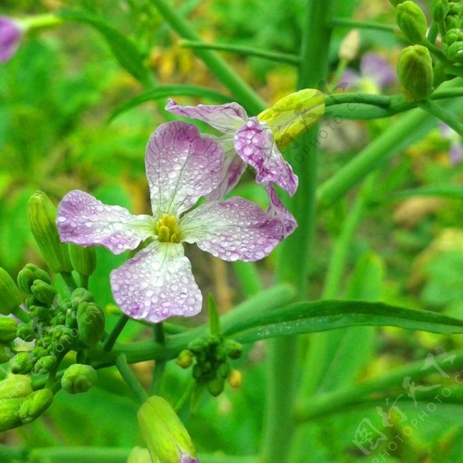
need width of the purple-veined petal at (232, 229)
Answer in cm.
0.8
What's the actual width across the purple and white flower at (173, 225) in cm?
2.6
Do you think the purple-veined petal at (232, 229) or the green stem at (301, 212) is closer to the camera?
purple-veined petal
